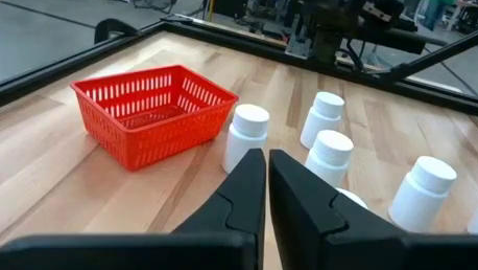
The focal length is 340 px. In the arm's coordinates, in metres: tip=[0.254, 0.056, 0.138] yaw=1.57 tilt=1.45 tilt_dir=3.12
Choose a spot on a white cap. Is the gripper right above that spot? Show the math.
White cap: at (251, 115)
Where the gripper would land: below the picture
Offset right in the picture: about 0.025 m
Offset up in the picture: about 0.226 m
Picture right, in the arm's axes = (cos(yaw), sin(yaw)) = (cos(1.57), sin(1.57)) = (0.001, 1.000)
Picture up, in the arm's axes = (-sin(yaw), cos(yaw)) = (-1.000, 0.001)
Move = offset right * picture right + offset up * picture up = 0.025 * (0.001, 1.000) + 0.226 * (-1.000, 0.001) = (-0.226, 0.025) m
Goal = tip + move = (0.254, 0.056) + (-0.226, 0.025) = (0.028, 0.081) m
Length of the move = sqrt((-0.226)^2 + 0.025^2) = 0.227 m
Lined up (within 0.02 m)? 0.227 >= 0.02, so no
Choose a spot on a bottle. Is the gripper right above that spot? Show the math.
Bottle: at (246, 137)
Where the gripper would land: below the picture
Offset right in the picture: about 0.024 m
Offset up in the picture: about 0.210 m
Picture right, in the arm's axes = (cos(yaw), sin(yaw)) = (cos(1.57), sin(1.57)) = (0.001, 1.000)
Picture up, in the arm's axes = (-sin(yaw), cos(yaw)) = (-1.000, 0.001)
Move = offset right * picture right + offset up * picture up = 0.024 * (0.001, 1.000) + 0.210 * (-1.000, 0.001) = (-0.210, 0.024) m
Goal = tip + move = (0.254, 0.056) + (-0.210, 0.024) = (0.044, 0.080) m
Length of the move = sqrt((-0.210)^2 + 0.024^2) = 0.211 m
Lined up (within 0.02 m)? 0.211 >= 0.02, so no
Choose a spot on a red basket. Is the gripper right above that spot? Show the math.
Red basket: at (153, 111)
Where the gripper would land: below the picture
Offset right in the picture: about -0.098 m
Offset up in the picture: about 0.349 m
Picture right, in the arm's axes = (cos(yaw), sin(yaw)) = (cos(1.57), sin(1.57)) = (0.001, 1.000)
Picture up, in the arm's axes = (-sin(yaw), cos(yaw)) = (-1.000, 0.001)
Move = offset right * picture right + offset up * picture up = -0.098 * (0.001, 1.000) + 0.349 * (-1.000, 0.001) = (-0.349, -0.098) m
Goal = tip + move = (0.254, 0.056) + (-0.349, -0.098) = (-0.095, -0.042) m
Length of the move = sqrt((-0.349)^2 + (-0.098)^2) = 0.362 m
Lined up (within 0.02 m)? 0.362 >= 0.02, so no
